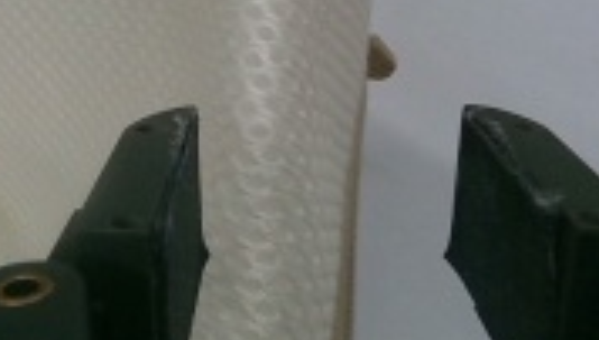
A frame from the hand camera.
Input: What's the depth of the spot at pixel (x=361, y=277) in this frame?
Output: That's 22.1 centimeters.
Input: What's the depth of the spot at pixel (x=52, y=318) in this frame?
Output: That's 6.6 centimeters.
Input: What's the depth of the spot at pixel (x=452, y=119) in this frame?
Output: That's 24.7 centimeters.
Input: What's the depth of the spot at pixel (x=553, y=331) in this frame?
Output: That's 7.8 centimeters.
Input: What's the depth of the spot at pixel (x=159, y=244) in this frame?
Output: That's 7.3 centimeters.
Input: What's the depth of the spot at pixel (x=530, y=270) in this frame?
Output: That's 8.2 centimeters.
